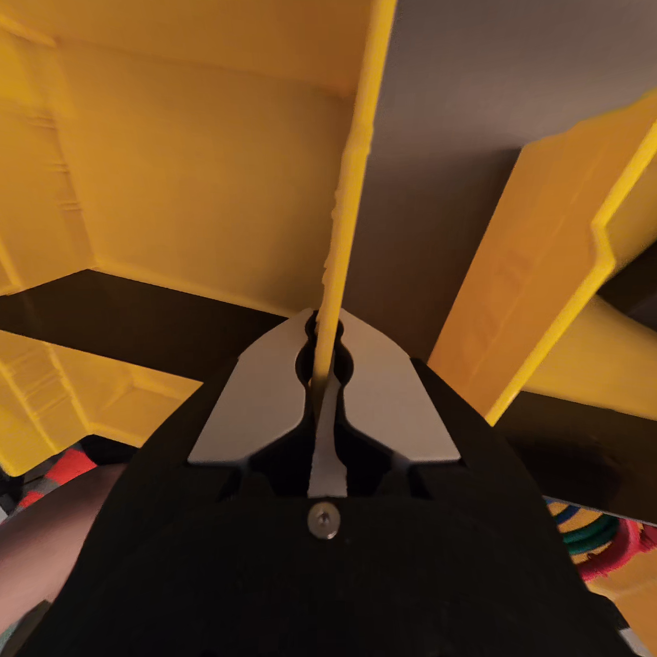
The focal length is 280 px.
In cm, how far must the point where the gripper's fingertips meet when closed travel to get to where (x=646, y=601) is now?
30.8

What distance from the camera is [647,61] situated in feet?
0.36

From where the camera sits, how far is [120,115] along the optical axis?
0.16 meters

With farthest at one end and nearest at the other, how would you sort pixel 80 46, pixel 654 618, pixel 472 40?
1. pixel 654 618
2. pixel 80 46
3. pixel 472 40

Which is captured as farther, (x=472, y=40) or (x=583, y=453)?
(x=583, y=453)

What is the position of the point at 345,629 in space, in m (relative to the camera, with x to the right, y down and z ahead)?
(0.002, 0.042, 0.039)

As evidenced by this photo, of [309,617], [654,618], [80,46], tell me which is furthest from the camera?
[654,618]

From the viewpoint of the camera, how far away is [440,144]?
5.36 inches

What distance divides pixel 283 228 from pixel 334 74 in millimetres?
78

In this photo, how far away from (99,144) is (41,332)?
0.12 metres

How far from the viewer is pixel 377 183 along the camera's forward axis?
15.0 centimetres

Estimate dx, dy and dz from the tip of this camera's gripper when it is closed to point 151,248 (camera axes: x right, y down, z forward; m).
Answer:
(-0.122, -0.049, 0.048)

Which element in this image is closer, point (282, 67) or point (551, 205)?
point (551, 205)

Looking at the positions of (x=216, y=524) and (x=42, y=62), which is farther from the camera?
(x=42, y=62)

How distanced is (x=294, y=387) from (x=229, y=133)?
0.15 m

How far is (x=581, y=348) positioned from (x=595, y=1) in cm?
16.4

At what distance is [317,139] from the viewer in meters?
0.15

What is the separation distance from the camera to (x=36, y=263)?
0.573 feet

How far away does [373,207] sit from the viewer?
15.7 cm

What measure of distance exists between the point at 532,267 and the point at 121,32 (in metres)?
0.21

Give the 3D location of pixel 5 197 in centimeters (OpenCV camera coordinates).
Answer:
(-18.1, -7.4, 15.5)

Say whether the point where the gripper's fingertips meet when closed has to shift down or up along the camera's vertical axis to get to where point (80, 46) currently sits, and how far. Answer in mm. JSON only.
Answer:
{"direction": "up", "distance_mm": 139}

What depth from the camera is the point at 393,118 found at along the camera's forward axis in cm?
13.5

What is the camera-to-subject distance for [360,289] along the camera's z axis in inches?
7.22

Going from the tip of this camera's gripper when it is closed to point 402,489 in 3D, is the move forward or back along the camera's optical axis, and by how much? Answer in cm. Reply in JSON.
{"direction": "back", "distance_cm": 8.7}

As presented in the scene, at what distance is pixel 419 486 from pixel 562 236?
7.2 cm

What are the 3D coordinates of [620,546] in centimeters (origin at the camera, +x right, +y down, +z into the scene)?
(19.7, 14.7, 18.6)
